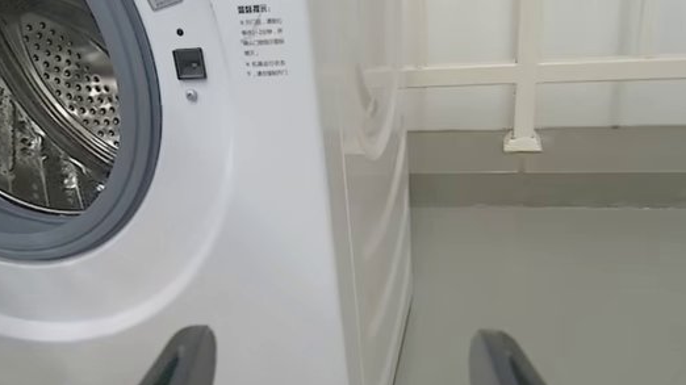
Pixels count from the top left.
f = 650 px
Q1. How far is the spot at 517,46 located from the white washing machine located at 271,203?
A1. ~82.3 cm

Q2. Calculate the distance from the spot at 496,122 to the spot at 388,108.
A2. ~62.8 cm

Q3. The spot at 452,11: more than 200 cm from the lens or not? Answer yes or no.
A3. no

